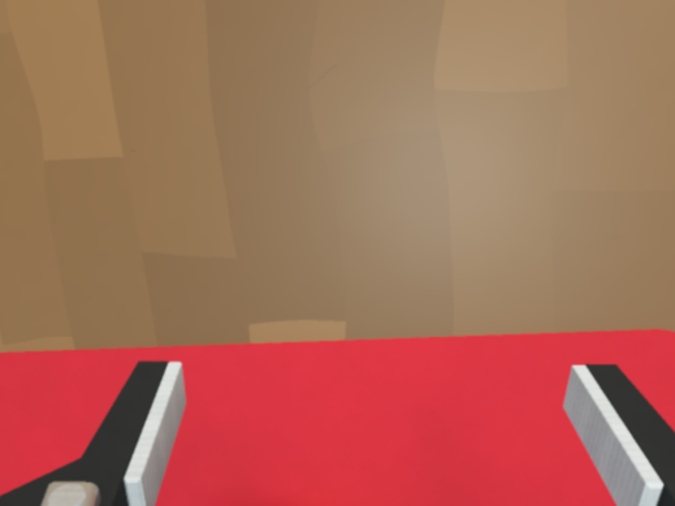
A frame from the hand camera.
Operator: Range to the spot at (635, 319)?
Robot: Measured from the camera, the spot at (635, 319) is 18.6 centimetres away.
Operator: Along the viewing direction, how far away is the spot at (42, 207)?
Robot: Measured from the camera, the spot at (42, 207) is 22.2 centimetres away.
Operator: Is the spot at (665, 277) less than 10 centimetres away from where the picture was taken? Return a boolean.
Robot: False
Operator: Estimate how far from the lens the spot at (17, 18) is.
Robot: The camera sees the spot at (17, 18) at a depth of 20.4 centimetres.
Operator: What is the depth value of the spot at (418, 344)?
Robot: The scene depth at the spot at (418, 344) is 20.3 centimetres.
Operator: Compute the depth of the spot at (320, 442) in camera coordinates.
Robot: The estimated depth of the spot at (320, 442) from the camera is 22.1 centimetres.
